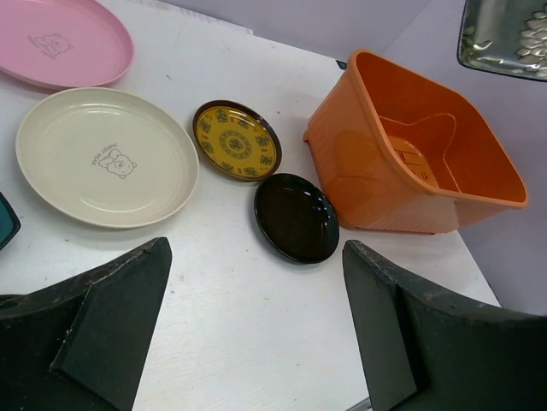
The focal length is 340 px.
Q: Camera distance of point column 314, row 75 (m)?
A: About 0.762 meters
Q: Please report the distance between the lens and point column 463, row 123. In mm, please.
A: About 706 millimeters
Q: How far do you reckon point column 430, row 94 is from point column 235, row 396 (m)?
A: About 0.637 meters
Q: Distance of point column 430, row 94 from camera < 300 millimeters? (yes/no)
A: No
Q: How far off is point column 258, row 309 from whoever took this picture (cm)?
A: About 41.6 centimeters
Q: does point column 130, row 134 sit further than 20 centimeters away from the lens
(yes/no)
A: Yes
